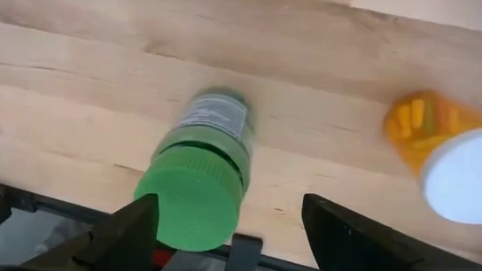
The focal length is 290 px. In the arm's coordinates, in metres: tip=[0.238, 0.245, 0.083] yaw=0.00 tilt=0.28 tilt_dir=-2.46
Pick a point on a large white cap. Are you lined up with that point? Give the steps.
Large white cap: at (455, 175)
Spot straight below the gripper: (238, 189)
Offset right in the picture ~ 0.086 m
Offset up in the picture ~ 0.006 m
Picture right, in the arm's axes = (cos(yaw), sin(yaw)) = (cos(0.00), sin(0.00)) = (1.000, 0.000)
Picture up, in the arm's axes = (-sin(yaw), cos(yaw)) = (0.000, 1.000)
Move = offset right * picture right + offset up * picture up = 0.086 * (1.000, 0.000) + 0.006 * (0.000, 1.000) = (0.086, 0.006) m
Target = tip + move = (0.238, 0.245) + (0.086, 0.006) = (0.324, 0.251) m
Distance to move = sqrt(0.086**2 + 0.006**2) = 0.086 m
Lined up (within 0.02 m)? 0.086 >= 0.02, so no
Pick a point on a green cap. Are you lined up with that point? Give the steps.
Green cap: at (192, 179)
Spot straight below the gripper: (238, 189)
Offset right in the picture ~ -0.017 m
Offset up in the picture ~ 0.009 m
Picture right, in the arm's axes = (cos(yaw), sin(yaw)) = (cos(0.00), sin(0.00)) = (1.000, 0.000)
Picture up, in the arm's axes = (-sin(yaw), cos(yaw)) = (0.000, 1.000)
Move = offset right * picture right + offset up * picture up = -0.017 * (1.000, 0.000) + 0.009 * (0.000, 1.000) = (-0.017, 0.009) m
Target = tip + move = (0.238, 0.245) + (-0.017, 0.009) = (0.221, 0.254) m
Distance to move = sqrt((-0.017)**2 + 0.009**2) = 0.019 m
Lined up (within 0.02 m)? 0.019 < 0.02, so yes
